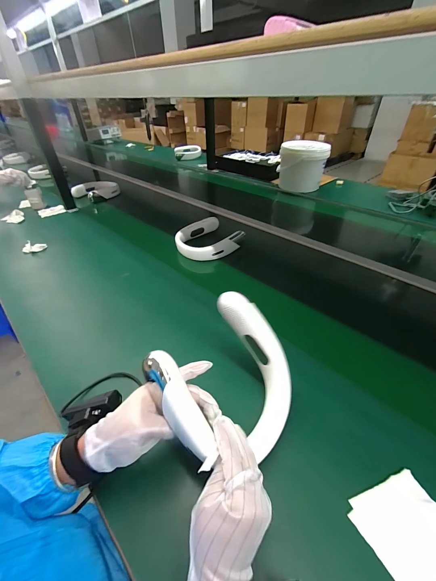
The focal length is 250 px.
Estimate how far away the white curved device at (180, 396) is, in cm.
33.0
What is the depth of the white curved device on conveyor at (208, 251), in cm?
80.5
